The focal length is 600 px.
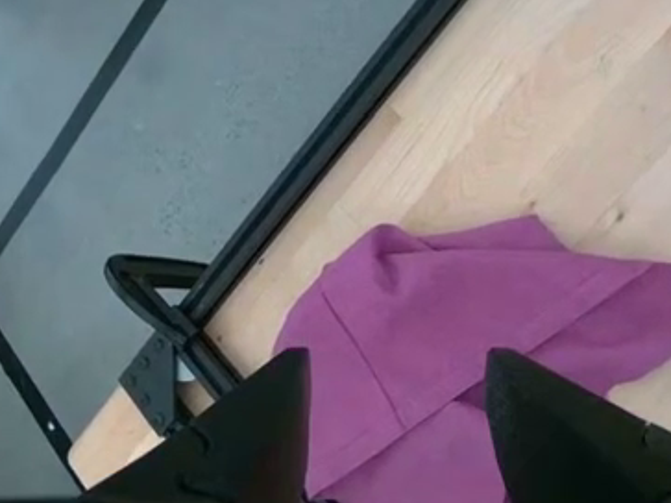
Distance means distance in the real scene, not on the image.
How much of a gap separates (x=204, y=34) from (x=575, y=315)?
1.441 m

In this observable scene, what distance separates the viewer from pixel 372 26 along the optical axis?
1.343 metres

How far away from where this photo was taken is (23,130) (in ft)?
6.047

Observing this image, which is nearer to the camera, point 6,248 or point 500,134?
point 500,134

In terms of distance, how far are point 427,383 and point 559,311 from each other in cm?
8.7

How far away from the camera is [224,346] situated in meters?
0.460

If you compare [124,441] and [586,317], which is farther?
[124,441]

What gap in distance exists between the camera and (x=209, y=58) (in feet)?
5.071

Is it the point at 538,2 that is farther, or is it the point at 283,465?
the point at 538,2

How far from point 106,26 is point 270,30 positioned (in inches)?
22.11

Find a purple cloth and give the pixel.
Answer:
(479, 354)

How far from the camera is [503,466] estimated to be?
9.5 centimetres

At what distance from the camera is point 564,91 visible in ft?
1.210

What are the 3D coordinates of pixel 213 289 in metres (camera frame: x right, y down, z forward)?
(-0.092, 0.029, 0.452)

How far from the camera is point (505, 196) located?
380 millimetres

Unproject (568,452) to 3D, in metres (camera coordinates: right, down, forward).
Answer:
(0.029, 0.025, 0.073)

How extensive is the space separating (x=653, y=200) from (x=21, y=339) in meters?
1.848

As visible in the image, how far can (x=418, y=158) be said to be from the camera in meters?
0.406
